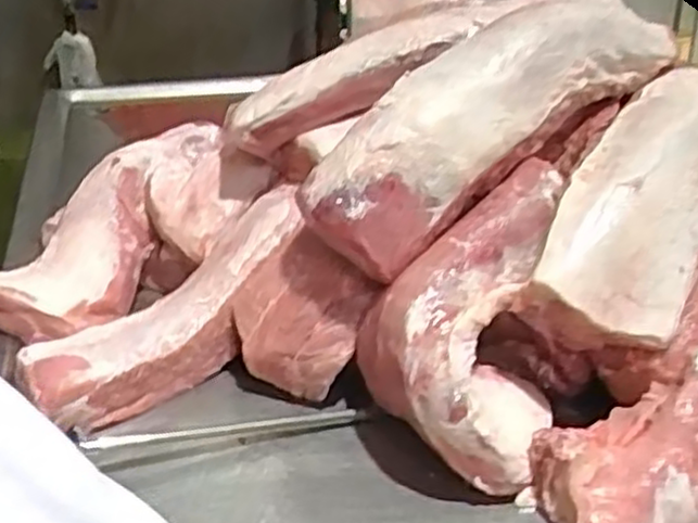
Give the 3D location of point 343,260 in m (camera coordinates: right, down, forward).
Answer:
(-0.005, -0.001, 0.815)

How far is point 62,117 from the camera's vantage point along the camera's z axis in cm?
161.3

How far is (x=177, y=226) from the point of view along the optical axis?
0.949 metres

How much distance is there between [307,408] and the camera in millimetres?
790

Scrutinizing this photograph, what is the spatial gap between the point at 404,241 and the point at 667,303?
23.6 centimetres

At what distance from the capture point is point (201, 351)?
81.7 centimetres

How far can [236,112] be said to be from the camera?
93.5cm

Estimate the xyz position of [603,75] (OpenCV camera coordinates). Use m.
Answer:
(0.270, -0.198, 0.891)

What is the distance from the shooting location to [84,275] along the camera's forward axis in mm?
895

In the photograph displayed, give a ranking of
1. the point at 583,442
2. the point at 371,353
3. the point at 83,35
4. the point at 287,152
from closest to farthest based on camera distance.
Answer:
the point at 583,442 < the point at 371,353 < the point at 287,152 < the point at 83,35

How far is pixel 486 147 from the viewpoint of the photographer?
0.795 meters

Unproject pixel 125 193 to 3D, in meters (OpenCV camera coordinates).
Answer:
(-0.267, -0.081, 0.979)

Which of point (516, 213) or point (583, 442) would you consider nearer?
point (583, 442)

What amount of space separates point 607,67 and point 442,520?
51.2 centimetres

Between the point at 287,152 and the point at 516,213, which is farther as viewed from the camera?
the point at 287,152

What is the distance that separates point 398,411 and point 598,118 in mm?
387

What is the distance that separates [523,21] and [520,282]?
0.308 meters

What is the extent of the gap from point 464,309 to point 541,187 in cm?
17.6

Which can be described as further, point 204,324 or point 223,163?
point 223,163

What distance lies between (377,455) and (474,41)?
1.433 ft

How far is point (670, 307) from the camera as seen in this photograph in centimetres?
73.3

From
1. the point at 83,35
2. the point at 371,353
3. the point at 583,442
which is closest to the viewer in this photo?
the point at 583,442

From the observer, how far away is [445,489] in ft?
2.326
